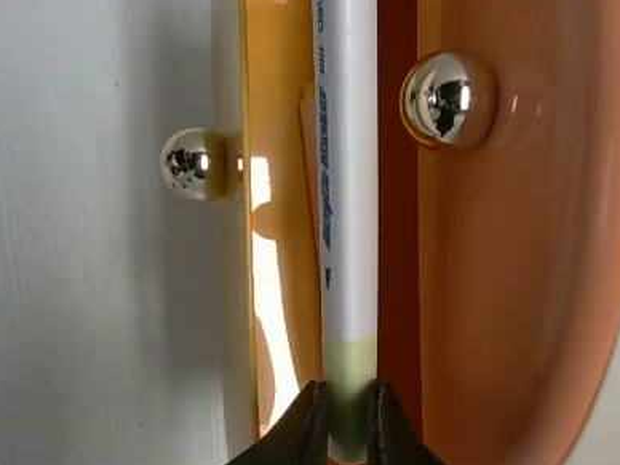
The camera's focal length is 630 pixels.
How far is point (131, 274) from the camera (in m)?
0.318
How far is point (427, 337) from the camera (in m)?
0.173
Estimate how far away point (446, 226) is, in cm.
16.1
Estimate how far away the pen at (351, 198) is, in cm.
13.9
